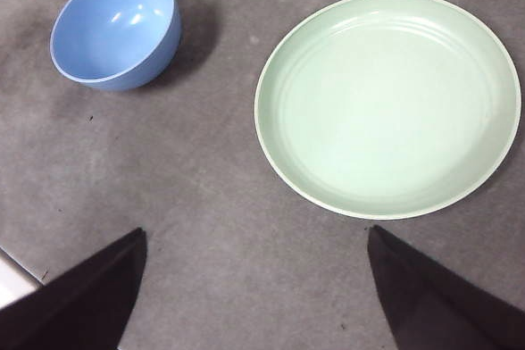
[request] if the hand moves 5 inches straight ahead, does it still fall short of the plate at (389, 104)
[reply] Yep
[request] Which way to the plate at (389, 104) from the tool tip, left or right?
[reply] Right
